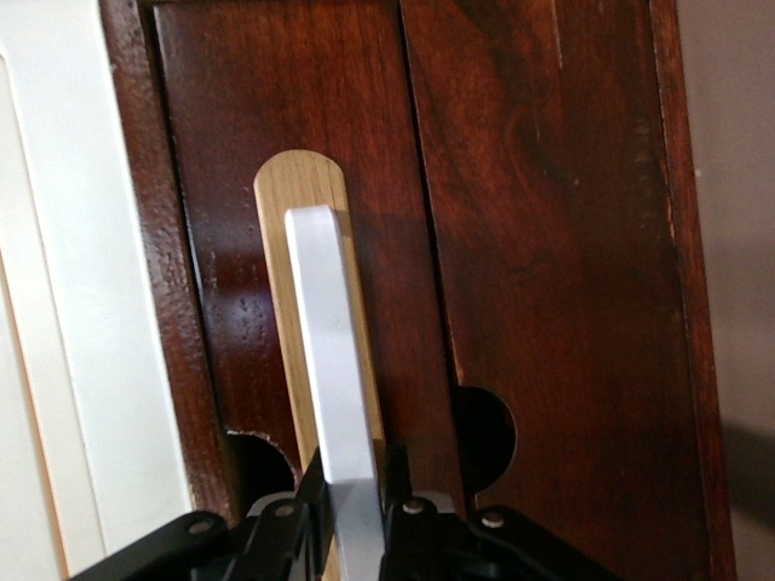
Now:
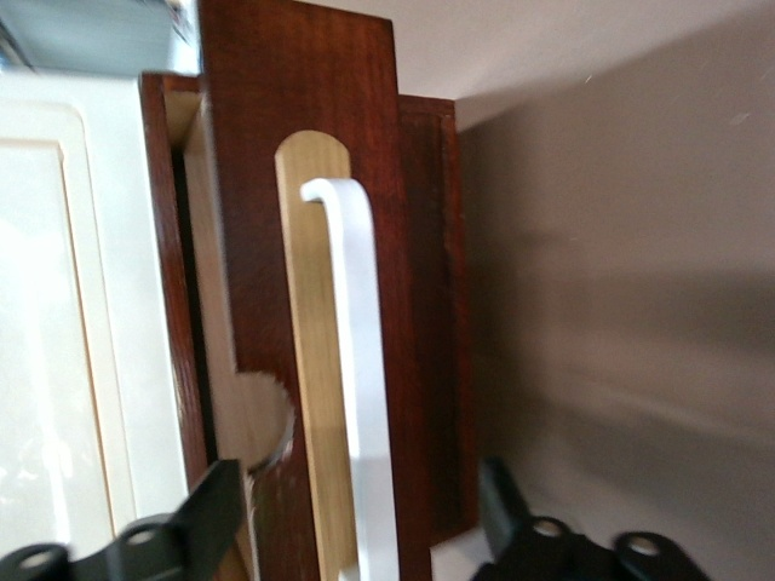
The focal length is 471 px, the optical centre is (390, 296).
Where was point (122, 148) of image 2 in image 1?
[78, 109]
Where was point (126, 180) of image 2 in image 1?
[89, 166]
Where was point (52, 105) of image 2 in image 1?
out of view
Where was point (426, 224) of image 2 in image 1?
[631, 195]
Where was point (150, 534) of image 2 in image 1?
on the gripper
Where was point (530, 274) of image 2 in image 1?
out of view
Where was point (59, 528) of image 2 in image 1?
out of view
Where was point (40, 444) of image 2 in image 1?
out of view
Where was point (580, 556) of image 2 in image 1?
on the gripper
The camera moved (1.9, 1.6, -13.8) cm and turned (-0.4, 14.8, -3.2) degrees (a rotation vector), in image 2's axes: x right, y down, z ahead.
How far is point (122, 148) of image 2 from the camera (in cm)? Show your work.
In image 1: (78, 109)
Lens distortion: small
With the camera's turn undone = (78, 109) rotated by (0.4, -14.8, 3.2) degrees = (-125, 32)
Shift in x = -125 - 122 = -247 px
Pixels from centre = -125 - 390 = -515 px
Depth = (focal length * move right - pixels from centre * move ahead) / shift = (471 * 1.9 - (-515) * (-13.8)) / (-247) = (894.9 - 7107) / (-247) = -6212.1 / (-247) = 25.2 cm
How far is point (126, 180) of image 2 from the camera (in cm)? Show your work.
In image 1: (89, 166)
Lens distortion: small
With the camera's turn undone = (89, 166) rotated by (0.4, -14.8, 3.2) degrees = (-112, 106)
Shift in x = -112 - 126 = -238 px
Pixels from centre = -112 - 390 = -502 px
Depth = (focal length * move right - pixels from centre * move ahead) / shift = (471 * 1.9 - (-502) * (-13.8)) / (-238) = (894.9 - 6927.6) / (-238) = -6032.7 / (-238) = 25.3 cm
